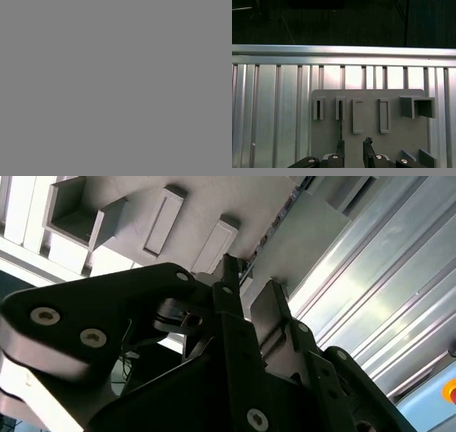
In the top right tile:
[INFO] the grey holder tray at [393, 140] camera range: 247 millimeters
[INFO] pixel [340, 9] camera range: 1092 millimeters
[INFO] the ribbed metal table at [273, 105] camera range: 249 millimeters
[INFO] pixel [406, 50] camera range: 263 millimeters
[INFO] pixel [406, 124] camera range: 249 millimeters
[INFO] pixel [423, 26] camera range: 1113 millimeters
